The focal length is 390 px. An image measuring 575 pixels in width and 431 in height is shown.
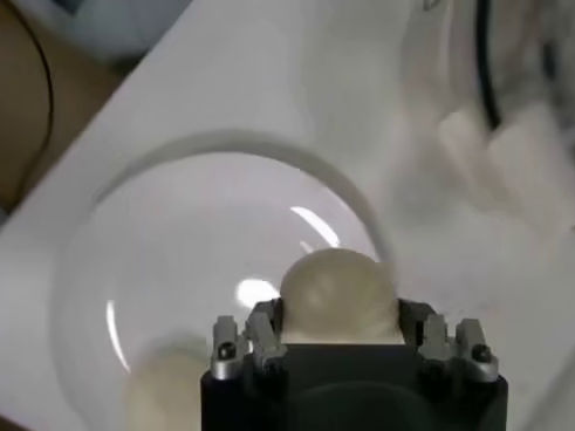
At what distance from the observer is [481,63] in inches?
9.88

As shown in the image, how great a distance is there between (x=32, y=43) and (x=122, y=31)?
1.183ft

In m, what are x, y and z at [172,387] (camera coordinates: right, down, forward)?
(-0.101, 0.152, 0.351)

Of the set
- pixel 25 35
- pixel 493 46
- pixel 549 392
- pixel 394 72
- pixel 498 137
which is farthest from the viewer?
pixel 25 35

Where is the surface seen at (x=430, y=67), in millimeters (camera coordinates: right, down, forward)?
(127, -132, 336)

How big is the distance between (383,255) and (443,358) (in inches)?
10.69

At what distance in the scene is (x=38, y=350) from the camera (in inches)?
14.76

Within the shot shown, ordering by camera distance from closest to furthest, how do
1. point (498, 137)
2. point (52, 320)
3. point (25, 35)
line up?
point (498, 137)
point (52, 320)
point (25, 35)

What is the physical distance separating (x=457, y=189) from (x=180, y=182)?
291 mm

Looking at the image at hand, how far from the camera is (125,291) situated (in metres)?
0.375

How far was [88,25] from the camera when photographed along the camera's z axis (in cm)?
84.1

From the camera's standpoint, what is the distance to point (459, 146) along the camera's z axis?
10.89 inches

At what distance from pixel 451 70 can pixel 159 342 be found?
36.0 cm

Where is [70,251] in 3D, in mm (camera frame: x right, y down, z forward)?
(-186, 31, 351)

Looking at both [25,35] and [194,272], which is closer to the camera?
[194,272]

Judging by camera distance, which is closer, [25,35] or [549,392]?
[549,392]

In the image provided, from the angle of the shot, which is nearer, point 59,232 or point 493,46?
point 493,46

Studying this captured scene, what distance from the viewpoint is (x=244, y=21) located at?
37.6 cm

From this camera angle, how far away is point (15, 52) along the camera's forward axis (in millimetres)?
1041

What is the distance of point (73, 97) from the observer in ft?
3.475

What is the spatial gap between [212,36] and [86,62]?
846 mm

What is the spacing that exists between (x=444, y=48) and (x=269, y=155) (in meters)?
0.184

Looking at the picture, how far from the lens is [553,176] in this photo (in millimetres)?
220
